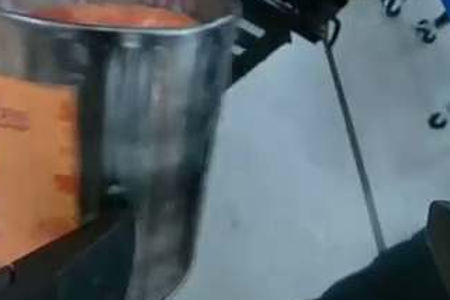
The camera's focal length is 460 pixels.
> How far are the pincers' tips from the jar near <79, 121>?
2.0 in.
